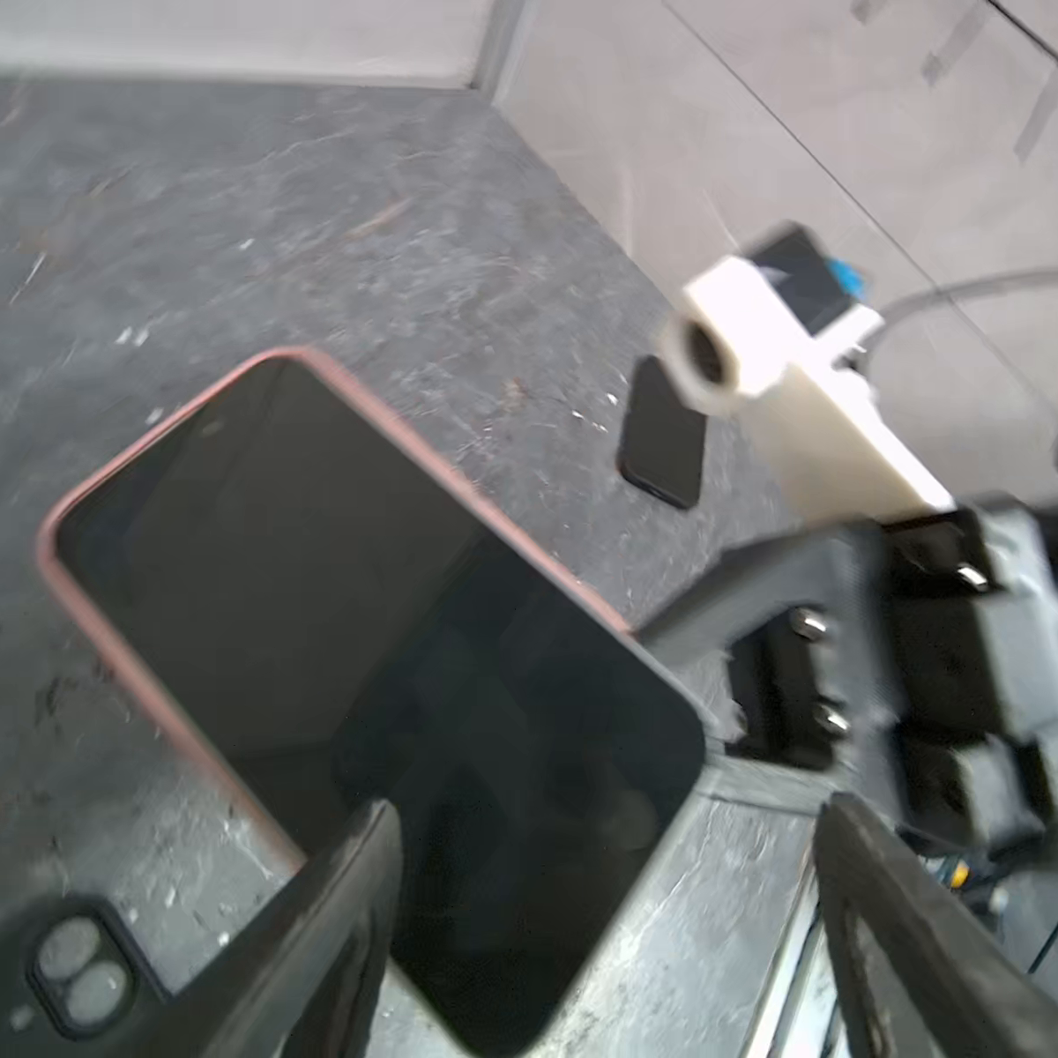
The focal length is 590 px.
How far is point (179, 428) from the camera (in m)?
0.148
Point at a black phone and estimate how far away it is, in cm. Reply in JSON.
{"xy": [303, 589], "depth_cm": 13.4}
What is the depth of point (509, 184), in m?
0.618
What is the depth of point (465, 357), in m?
0.458
